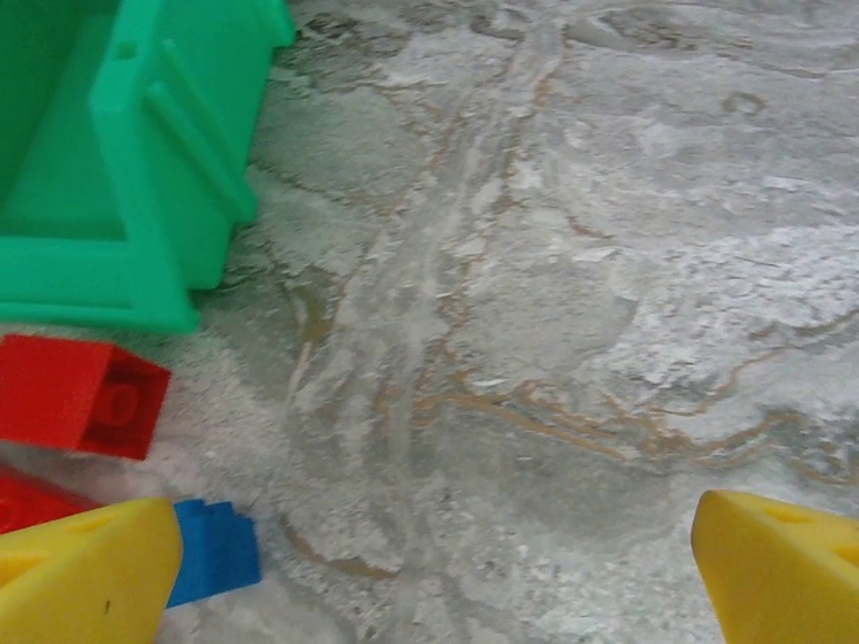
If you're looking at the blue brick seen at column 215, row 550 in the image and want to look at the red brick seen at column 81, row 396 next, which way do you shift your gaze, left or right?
left
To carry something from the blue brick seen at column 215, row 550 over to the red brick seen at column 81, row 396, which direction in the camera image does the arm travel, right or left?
left
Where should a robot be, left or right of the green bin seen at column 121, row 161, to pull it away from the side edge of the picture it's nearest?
right
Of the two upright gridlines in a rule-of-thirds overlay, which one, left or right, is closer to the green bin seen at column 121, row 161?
left
